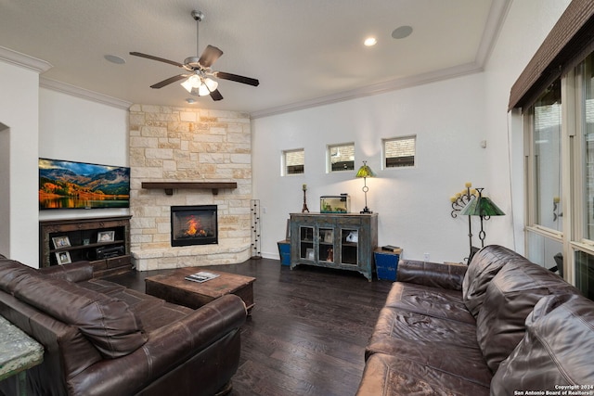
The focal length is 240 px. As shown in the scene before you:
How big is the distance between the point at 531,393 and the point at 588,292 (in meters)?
1.10

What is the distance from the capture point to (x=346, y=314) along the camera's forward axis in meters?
2.70

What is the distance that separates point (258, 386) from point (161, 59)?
291cm

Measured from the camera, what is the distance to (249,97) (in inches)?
182

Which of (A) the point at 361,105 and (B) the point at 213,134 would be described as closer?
(A) the point at 361,105

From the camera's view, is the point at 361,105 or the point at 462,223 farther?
the point at 361,105

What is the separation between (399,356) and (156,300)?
6.48 ft

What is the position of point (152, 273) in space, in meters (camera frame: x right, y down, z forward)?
(-2.57, 1.34, 4.34)

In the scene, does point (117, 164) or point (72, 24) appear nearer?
point (72, 24)

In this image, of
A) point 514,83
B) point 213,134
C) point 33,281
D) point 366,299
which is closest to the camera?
point 33,281

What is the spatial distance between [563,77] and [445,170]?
227 centimetres

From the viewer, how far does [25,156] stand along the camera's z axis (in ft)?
10.8

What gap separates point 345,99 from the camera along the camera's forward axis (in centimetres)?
447

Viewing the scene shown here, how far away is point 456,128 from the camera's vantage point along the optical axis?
365cm

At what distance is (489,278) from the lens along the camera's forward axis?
1.66 meters

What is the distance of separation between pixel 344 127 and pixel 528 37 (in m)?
2.71

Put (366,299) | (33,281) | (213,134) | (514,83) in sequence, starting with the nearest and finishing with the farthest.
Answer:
(33,281) → (514,83) → (366,299) → (213,134)

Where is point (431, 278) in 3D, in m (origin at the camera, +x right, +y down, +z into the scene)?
(1.29, 0.78, 2.34)

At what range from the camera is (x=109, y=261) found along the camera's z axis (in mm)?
4184

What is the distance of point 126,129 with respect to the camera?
15.9ft

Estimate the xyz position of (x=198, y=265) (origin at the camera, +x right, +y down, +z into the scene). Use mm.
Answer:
(-1892, 1297, 4664)

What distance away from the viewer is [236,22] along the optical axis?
2654mm

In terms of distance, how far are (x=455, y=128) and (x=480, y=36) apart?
3.84 ft
